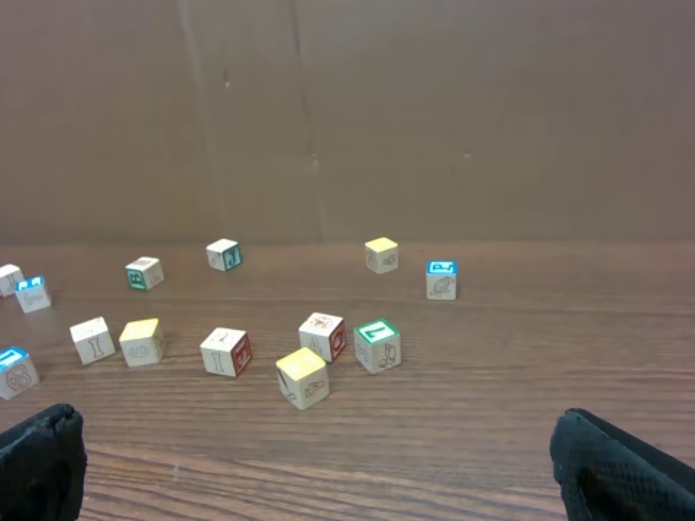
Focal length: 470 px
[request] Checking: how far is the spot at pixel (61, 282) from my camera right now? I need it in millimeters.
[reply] 609
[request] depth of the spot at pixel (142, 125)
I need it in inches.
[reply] 25.1
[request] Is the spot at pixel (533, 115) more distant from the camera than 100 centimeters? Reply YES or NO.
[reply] NO.
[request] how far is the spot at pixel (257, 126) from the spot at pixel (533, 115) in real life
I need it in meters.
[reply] 0.338
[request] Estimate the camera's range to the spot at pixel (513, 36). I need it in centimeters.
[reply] 51.6
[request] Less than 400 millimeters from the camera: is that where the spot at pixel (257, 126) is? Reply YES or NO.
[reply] NO.
